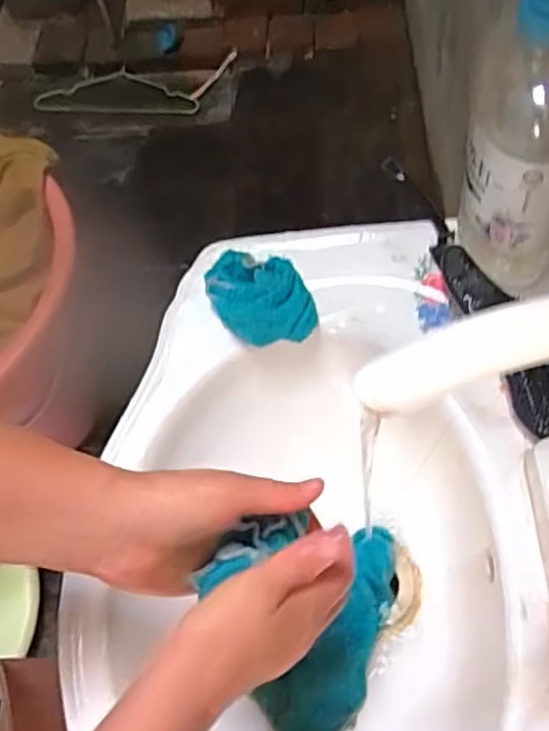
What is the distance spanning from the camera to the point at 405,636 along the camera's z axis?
0.57 metres

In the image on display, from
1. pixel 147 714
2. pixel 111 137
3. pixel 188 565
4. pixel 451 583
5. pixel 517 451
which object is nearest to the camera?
pixel 147 714

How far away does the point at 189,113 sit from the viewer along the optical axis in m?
1.74

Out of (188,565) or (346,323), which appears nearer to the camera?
(188,565)

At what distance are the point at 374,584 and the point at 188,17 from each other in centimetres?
170.7

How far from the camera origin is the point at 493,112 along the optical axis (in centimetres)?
45.7

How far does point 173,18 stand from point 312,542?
181.2cm

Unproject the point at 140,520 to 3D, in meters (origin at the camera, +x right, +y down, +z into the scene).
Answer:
(-0.065, 0.076, 0.354)

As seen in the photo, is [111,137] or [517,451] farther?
[111,137]

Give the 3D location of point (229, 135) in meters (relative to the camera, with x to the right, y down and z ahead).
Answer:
(-0.107, -0.577, 1.678)

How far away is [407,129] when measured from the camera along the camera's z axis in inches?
61.57

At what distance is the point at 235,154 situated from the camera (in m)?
1.67

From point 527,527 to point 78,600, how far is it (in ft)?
1.09

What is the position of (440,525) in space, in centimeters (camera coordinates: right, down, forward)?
(14.7, 13.9, 58.9)

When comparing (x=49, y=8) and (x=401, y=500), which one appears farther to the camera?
(x=49, y=8)

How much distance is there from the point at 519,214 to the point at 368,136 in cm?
116.3

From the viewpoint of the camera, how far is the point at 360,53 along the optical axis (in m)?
1.70

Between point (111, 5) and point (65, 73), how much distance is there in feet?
0.85

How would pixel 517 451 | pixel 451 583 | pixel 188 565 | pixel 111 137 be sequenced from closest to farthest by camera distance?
pixel 188 565 → pixel 517 451 → pixel 451 583 → pixel 111 137

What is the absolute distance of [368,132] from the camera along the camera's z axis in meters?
1.56

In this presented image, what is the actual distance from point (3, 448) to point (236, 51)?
1.68 meters

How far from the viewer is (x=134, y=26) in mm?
1751

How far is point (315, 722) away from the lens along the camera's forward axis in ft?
1.76
